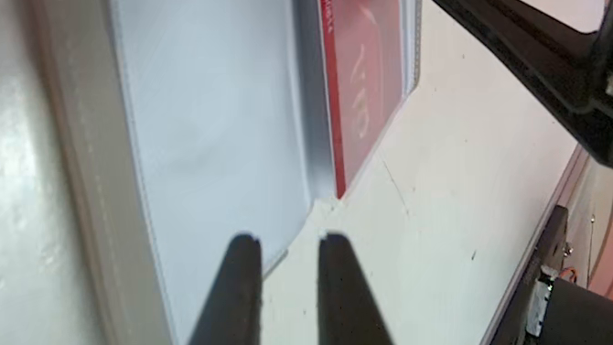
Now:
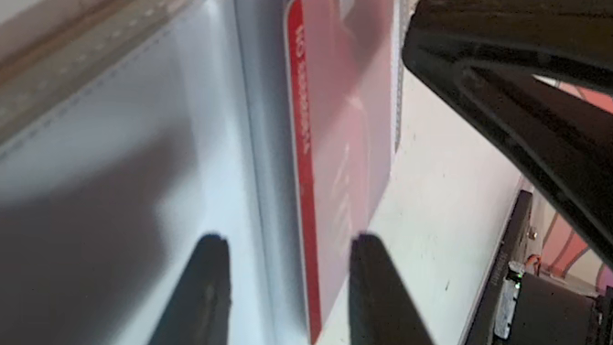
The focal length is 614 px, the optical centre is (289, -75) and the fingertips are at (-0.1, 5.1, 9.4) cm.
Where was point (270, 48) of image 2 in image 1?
out of view
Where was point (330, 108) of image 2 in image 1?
[348, 8]
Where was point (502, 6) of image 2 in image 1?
out of view
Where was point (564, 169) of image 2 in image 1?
[530, 55]
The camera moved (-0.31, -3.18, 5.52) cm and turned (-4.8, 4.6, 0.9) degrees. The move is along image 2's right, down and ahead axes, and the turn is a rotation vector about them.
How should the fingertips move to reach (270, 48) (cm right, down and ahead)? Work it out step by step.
Same point in image 1: out of view, so can't triangulate
Depth by eye: about 11.2 cm
Right of the camera: about -0.3 cm
Down from the camera: about 2.1 cm
From the fingertips = (right, down, depth) - fingertips = (-0.3, 2.1, 11.2) - (-0.1, 5.1, 9.4) = (-0.2, -3.0, 1.8) cm
Would closing now pinch that exact spot? no
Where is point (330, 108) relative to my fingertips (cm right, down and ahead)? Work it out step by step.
Same point in image 1: (348, 8)
Lens distortion: small
Without the rotation = (348, 8) rotated by (4.8, -4.6, -0.9) degrees = (299, -45)
Shift in y = -45 - 108 = -153 px
Pixels from centre = -45 - (-75) = 30 px
Depth = (focal length * move down - pixels from centre * move ahead) / shift = (614 * (-3.18) - 30 * 5.52) / (-153) = (-1952.52 - 165.6) / (-153) = -2118.12 / (-153) = 13.8 cm
Right of the camera: about 0.9 cm
Down from the camera: about 3.9 cm
From the fingertips = (right, down, depth) - fingertips = (0.9, 3.9, 13.8) - (-0.1, 5.1, 9.4) = (1.0, -1.2, 4.4) cm
Would closing now pinch that exact spot? no
